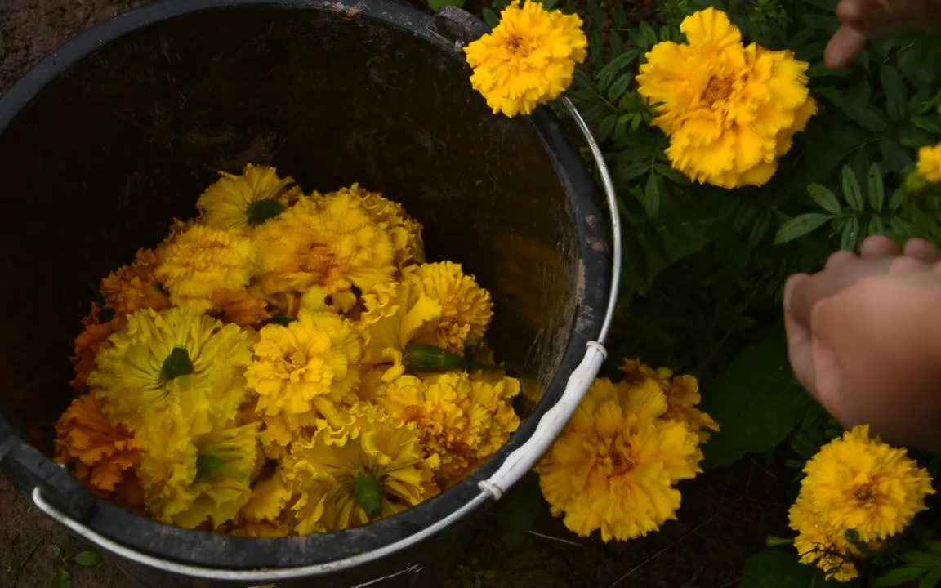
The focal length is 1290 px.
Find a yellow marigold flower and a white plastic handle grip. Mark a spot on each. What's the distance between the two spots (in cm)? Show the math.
Yellow marigold flower: at (725, 101), depth: about 60.6 cm
White plastic handle grip: at (546, 425), depth: about 57.0 cm
Gap across the image: about 17.2 cm
Depth gap = 60.6 - 57.0 = 3.6 cm
Total distance = sqrt(gap across the image^2 + depth gap^2) = sqrt(17.2^2 + 3.6^2) = 17.6 cm
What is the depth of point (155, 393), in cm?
71.8
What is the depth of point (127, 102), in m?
0.735
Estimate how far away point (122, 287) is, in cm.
77.3
